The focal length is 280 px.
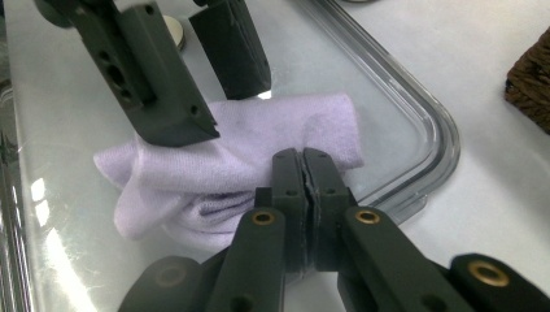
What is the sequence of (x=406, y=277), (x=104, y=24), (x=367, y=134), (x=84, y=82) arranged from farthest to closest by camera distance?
(x=84, y=82) → (x=367, y=134) → (x=104, y=24) → (x=406, y=277)

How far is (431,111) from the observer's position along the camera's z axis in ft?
0.434

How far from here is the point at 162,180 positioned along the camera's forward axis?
0.083m

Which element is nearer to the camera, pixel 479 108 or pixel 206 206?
pixel 206 206

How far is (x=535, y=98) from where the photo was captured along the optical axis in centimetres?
12.2

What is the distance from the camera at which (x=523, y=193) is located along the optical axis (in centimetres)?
11.5

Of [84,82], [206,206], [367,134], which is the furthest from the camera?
[84,82]

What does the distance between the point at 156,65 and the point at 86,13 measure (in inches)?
0.76

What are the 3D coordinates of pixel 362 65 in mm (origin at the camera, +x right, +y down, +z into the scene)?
(46, -47, 148)

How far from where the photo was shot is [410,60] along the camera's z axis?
0.486ft

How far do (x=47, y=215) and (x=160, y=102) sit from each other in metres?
0.094

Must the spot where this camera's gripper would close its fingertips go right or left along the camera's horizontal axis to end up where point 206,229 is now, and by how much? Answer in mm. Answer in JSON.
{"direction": "left", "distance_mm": 32}

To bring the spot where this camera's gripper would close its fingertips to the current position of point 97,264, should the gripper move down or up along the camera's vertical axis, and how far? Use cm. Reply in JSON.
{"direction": "down", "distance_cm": 3.8}

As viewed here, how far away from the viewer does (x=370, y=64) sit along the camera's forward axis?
14.8 centimetres

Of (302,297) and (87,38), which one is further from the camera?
(302,297)

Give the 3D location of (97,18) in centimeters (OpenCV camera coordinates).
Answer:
(-4.3, -3.4, 6.9)

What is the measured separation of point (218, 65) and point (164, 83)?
50 millimetres

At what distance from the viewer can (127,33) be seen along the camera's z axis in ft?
0.237

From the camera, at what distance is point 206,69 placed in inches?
6.09

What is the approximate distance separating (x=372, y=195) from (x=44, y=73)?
7.56 inches

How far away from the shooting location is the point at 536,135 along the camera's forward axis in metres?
0.125

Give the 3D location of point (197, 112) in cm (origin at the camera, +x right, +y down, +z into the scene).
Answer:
(-2.2, -1.2, 8.1)

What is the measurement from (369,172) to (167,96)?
0.087m

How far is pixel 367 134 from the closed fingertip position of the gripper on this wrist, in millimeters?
42

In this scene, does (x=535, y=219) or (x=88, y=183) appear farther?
(x=88, y=183)

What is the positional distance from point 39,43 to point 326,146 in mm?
194

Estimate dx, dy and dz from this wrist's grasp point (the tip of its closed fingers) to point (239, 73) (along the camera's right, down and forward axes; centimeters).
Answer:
(-2.4, -4.2, 0.9)
